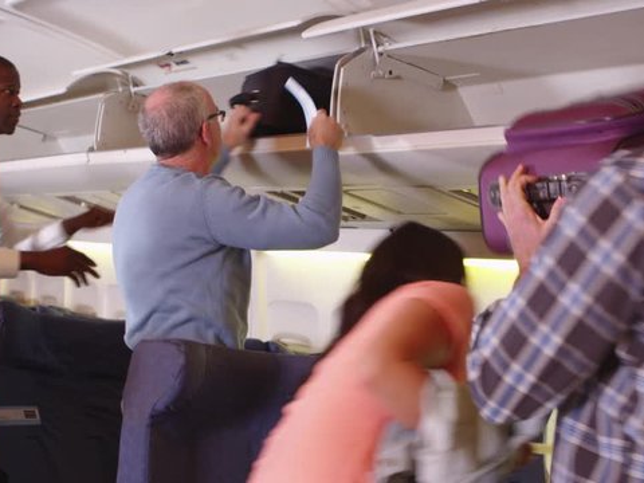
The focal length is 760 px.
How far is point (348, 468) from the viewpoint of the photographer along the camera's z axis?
3.44ft

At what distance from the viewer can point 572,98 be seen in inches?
79.4

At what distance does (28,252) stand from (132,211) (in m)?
0.52

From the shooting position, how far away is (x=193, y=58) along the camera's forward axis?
239 centimetres

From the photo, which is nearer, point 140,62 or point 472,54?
point 472,54

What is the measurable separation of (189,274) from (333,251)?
1.06 meters

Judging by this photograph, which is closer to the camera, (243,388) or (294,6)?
(243,388)

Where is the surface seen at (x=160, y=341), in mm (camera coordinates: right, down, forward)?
(-289, 179, 1375)

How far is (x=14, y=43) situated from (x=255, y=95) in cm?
165

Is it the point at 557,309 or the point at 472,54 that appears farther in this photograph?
the point at 472,54

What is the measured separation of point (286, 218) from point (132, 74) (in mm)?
1229

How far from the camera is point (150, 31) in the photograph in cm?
291

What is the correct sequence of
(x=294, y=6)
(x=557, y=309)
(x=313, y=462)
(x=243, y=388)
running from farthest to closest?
(x=294, y=6), (x=243, y=388), (x=313, y=462), (x=557, y=309)

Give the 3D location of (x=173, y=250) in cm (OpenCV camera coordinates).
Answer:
(-36, 2, 188)

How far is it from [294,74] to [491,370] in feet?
4.47

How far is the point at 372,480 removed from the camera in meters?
1.06

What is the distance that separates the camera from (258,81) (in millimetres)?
2097

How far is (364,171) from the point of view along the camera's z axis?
1.91m

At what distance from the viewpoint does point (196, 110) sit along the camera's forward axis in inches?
77.0

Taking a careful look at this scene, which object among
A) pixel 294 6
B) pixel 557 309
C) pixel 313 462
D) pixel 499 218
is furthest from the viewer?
pixel 294 6

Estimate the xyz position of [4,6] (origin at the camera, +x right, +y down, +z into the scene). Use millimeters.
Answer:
(-1156, -859, 2825)

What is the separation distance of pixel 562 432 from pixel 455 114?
142 cm

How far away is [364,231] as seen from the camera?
2740mm
